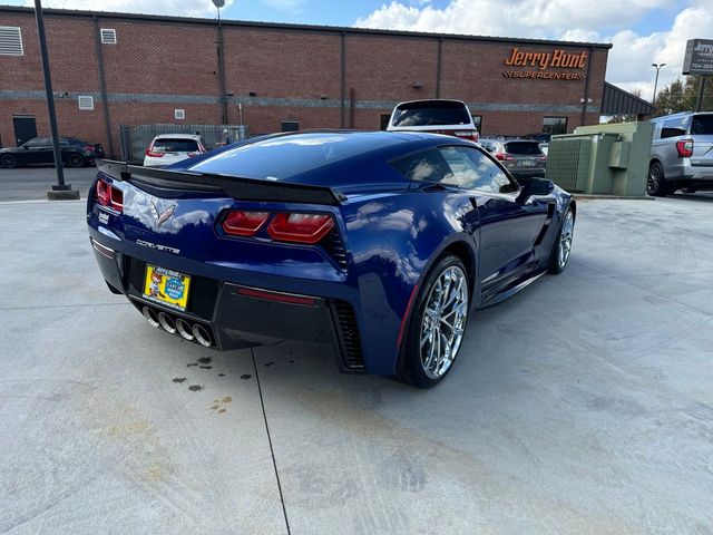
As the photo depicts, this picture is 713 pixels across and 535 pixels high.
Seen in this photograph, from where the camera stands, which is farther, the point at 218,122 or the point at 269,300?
the point at 218,122

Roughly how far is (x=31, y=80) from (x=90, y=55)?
309 centimetres

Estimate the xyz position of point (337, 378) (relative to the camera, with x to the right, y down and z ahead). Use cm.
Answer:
(-11, 61, 280)

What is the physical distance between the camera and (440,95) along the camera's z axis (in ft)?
94.5

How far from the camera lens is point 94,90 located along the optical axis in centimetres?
2498

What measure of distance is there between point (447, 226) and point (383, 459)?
1.19 m

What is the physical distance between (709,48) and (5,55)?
30132 mm

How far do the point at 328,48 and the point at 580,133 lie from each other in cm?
1848

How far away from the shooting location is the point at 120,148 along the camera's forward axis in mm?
25797

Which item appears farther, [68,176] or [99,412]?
[68,176]

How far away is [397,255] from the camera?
229 cm

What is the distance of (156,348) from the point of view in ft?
10.2

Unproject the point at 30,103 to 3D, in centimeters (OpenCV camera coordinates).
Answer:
(-1574, -794, 2470)

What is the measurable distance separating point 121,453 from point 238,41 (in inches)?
1070

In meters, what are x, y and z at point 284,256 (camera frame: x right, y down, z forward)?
(-0.30, -0.04, 2.11)

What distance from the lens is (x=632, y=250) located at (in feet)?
20.2

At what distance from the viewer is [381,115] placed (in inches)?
1121

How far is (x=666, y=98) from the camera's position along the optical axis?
4762 cm

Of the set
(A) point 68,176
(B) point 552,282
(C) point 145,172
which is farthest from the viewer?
(A) point 68,176

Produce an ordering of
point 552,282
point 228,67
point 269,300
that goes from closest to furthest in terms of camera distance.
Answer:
point 269,300 → point 552,282 → point 228,67

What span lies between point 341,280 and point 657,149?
466 inches

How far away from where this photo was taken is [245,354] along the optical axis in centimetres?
305

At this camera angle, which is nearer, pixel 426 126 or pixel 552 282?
pixel 552 282
